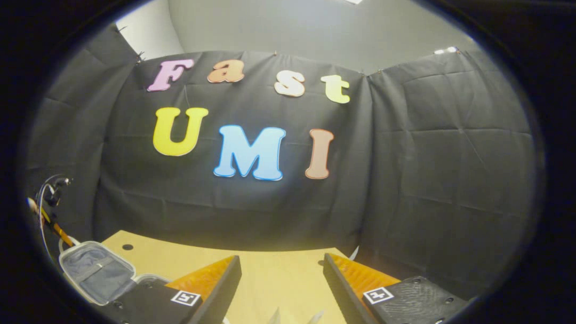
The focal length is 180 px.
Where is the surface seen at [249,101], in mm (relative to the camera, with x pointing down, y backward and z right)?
(-367, -823, -196)

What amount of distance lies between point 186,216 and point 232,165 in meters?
0.385

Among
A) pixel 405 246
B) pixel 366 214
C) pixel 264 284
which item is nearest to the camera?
pixel 264 284

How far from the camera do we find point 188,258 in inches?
18.48

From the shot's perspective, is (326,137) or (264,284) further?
(326,137)

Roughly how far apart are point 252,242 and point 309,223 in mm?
323

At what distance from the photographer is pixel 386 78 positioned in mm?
903

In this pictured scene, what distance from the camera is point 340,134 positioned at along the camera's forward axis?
0.920 metres

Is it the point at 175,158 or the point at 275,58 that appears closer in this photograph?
the point at 175,158

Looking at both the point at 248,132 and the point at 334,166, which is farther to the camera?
the point at 334,166

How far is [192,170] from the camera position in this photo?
0.734m

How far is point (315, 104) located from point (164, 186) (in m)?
0.953

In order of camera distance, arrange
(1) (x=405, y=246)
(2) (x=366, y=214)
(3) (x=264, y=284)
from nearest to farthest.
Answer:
(3) (x=264, y=284) → (1) (x=405, y=246) → (2) (x=366, y=214)

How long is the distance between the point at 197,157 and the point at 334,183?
731mm

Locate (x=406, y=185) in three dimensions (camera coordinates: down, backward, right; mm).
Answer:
(117, -703, 606)

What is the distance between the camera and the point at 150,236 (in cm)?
61.0

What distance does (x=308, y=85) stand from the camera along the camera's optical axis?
906mm

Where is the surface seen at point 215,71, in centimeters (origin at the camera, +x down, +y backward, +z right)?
(-61.9, -79.8, -41.4)

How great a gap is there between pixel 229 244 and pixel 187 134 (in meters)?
0.673

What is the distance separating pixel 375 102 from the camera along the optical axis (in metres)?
0.980

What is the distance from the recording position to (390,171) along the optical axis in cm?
80.9

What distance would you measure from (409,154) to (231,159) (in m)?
0.911

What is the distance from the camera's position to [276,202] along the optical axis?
0.806 meters
